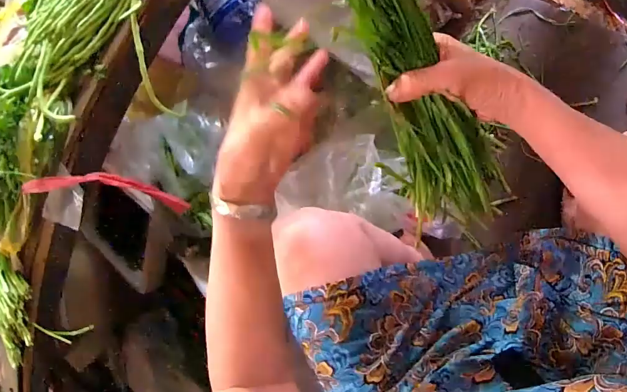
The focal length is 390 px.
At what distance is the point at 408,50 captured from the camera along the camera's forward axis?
0.949 feet

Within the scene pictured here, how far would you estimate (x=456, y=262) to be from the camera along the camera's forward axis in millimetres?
604

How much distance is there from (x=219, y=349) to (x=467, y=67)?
337 millimetres

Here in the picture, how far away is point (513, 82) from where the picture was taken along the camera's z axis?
273mm

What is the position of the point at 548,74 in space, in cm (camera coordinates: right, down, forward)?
(50.4, -25.9, 69.1)

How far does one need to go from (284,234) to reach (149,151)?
66.7 cm

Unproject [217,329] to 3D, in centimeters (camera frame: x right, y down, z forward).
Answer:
(-9.5, 12.5, 34.1)

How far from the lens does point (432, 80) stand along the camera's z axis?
11.44 inches

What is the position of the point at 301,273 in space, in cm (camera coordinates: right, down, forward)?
(-1.7, 9.4, 46.3)

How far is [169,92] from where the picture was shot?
45.03 inches

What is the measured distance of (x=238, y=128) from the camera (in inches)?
12.23

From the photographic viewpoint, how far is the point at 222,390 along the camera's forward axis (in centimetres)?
33.1

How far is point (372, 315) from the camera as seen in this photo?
1.513 feet

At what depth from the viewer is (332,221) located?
493 mm
